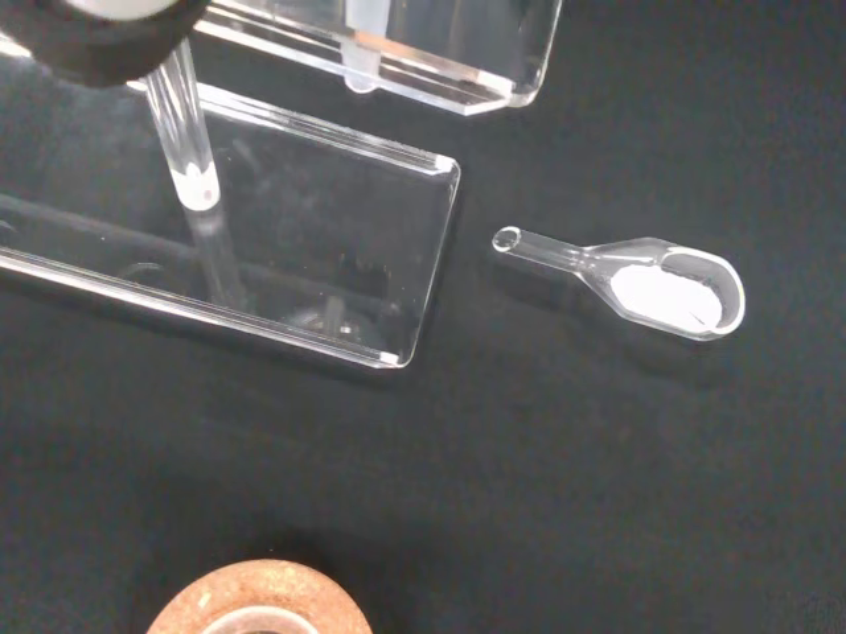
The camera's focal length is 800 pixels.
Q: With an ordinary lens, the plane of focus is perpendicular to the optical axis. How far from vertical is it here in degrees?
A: 71 deg
